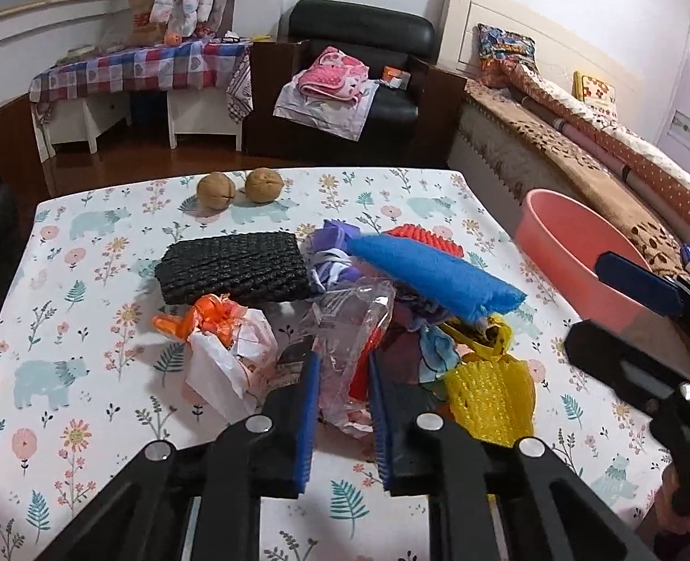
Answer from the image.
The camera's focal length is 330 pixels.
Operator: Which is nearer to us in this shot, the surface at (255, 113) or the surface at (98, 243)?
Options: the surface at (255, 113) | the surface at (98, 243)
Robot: the surface at (98, 243)
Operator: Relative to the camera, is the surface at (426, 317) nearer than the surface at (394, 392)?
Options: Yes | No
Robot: No
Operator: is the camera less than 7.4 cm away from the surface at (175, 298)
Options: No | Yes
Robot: No
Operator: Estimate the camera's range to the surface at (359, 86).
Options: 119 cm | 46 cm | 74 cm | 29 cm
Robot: 119 cm
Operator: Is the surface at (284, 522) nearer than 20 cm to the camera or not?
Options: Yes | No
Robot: Yes
